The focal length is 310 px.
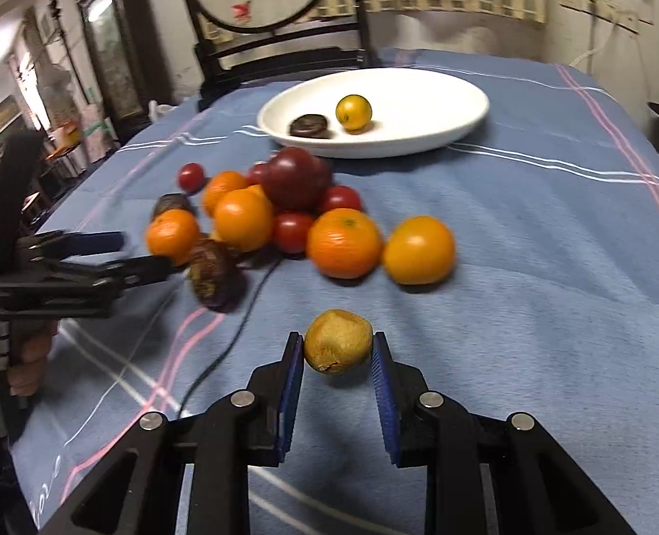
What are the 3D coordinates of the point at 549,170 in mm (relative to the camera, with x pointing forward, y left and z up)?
(213, -195, 86)

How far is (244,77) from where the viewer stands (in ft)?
1.72

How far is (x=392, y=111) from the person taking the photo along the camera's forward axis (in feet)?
1.07

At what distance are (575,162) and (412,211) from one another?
190 mm

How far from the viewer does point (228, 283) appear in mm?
172

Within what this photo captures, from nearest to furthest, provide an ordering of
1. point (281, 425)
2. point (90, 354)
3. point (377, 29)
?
1. point (281, 425)
2. point (90, 354)
3. point (377, 29)

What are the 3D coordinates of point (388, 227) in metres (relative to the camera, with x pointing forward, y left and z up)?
(0.203, -0.039, 0.027)

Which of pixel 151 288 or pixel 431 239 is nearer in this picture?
pixel 431 239

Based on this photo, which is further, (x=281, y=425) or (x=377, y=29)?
(x=377, y=29)

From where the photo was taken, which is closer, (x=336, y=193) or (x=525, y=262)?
(x=525, y=262)

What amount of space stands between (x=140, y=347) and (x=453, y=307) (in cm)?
19.7

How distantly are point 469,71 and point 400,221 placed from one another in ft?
1.44

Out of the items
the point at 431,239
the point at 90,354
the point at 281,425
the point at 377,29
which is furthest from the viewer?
the point at 377,29

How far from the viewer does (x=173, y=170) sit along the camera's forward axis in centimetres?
34.4

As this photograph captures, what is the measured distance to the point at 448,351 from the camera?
0.14 meters

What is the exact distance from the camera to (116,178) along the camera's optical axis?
0.39 meters

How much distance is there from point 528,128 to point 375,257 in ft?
0.88

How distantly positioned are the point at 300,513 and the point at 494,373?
10.9 centimetres

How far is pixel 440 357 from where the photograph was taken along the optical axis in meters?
0.14

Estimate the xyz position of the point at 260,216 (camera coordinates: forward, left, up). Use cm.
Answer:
(17.6, 4.1, 3.0)

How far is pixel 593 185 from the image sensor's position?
0.19 metres

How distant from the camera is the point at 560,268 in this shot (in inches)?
5.90

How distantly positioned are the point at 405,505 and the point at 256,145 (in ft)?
1.16
